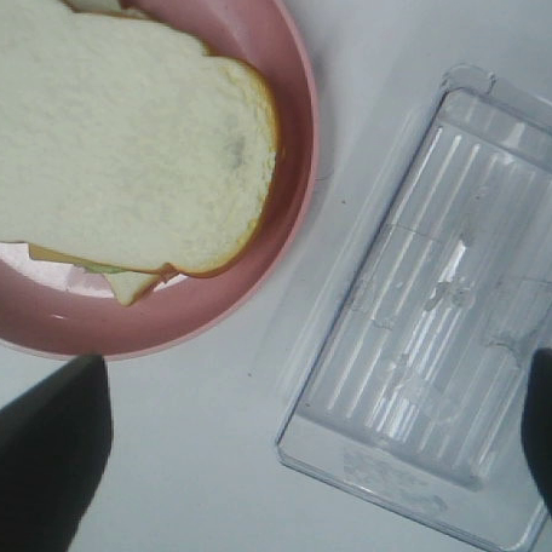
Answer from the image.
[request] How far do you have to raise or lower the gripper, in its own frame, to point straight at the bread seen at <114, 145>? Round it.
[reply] About 2 centimeters up.
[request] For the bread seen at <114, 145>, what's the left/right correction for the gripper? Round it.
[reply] Roughly 8 centimeters left for the bread seen at <114, 145>.
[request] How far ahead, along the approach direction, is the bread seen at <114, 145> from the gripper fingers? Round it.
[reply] 15 centimeters along the approach axis.
